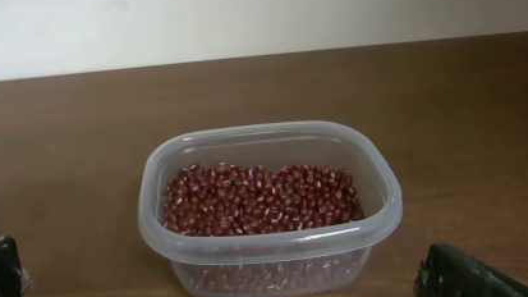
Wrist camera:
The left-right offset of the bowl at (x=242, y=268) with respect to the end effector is 0.009 meters right.
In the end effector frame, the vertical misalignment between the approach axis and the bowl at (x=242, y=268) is 0.112 meters down.
